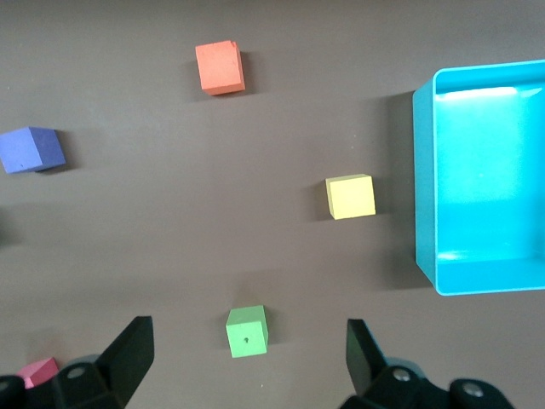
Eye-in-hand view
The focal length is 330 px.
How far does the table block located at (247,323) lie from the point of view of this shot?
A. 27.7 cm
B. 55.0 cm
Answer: B.
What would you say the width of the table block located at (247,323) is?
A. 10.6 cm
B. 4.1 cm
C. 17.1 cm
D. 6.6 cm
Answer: D.
